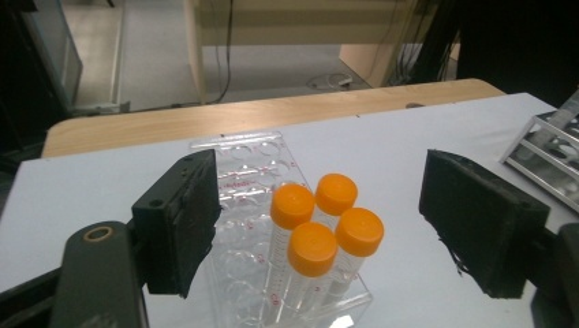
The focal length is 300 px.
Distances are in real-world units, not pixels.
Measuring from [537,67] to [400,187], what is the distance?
1137 mm

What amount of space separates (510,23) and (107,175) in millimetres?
1442

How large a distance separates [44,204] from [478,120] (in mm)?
571

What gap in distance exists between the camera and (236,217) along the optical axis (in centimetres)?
19.3

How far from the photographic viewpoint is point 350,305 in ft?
0.52

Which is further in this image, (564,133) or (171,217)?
(564,133)

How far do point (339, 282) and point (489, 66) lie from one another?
146.3 cm

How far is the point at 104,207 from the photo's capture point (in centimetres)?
26.9

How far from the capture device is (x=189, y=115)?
0.42 metres

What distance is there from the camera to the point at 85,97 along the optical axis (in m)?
1.57

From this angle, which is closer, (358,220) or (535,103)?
(358,220)

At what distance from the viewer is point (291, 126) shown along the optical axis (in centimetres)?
39.8

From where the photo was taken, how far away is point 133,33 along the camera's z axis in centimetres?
231.2

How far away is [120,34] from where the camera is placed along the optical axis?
2266 millimetres

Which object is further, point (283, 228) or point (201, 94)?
point (201, 94)

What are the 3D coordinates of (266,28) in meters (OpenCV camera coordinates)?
(-0.110, -0.671, 1.458)

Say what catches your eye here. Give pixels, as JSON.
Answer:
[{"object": "clear rack", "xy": [245, 227]}]

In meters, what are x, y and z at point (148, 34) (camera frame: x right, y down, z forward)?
(-1.117, -1.023, 2.333)
